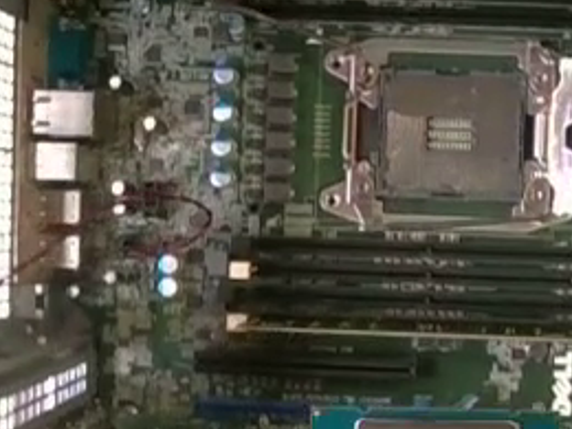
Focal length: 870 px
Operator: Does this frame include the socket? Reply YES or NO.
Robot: YES
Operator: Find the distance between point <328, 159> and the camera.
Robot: 35.7 cm
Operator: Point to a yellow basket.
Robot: no yellow basket in view
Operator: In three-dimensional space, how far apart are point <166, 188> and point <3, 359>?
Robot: 9.9 cm
